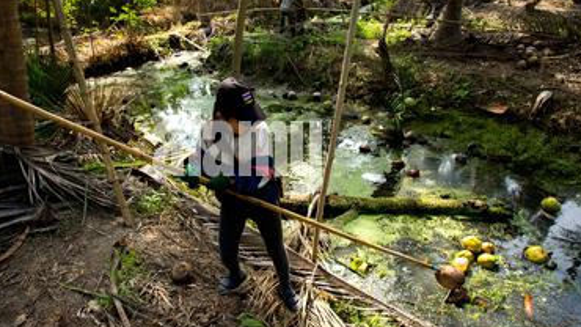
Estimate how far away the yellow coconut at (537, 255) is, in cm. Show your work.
Edge pixels: (523, 254), (548, 254)
Real size ≈ 22.9 cm
Size in the image = 548 − 523 = 25 px
Focal length ≈ 410 px
Depth = focal length × real size / size in the image = 410 × 22.9 / 25 = 375.6 cm
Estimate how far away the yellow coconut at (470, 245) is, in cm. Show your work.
Edge pixels: (460, 243), (482, 243)
Real size ≈ 20.3 cm
Size in the image = 482 − 460 = 22 px
Depth = focal length × real size / size in the image = 410 × 20.3 / 22 = 378.3 cm
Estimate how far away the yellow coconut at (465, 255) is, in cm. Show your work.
Edge pixels: (455, 252), (474, 259)
Real size ≈ 18.2 cm
Size in the image = √((474 − 455)² + (259 − 252)²) = 20 px
Depth = focal length × real size / size in the image = 410 × 18.2 / 20 = 373.1 cm
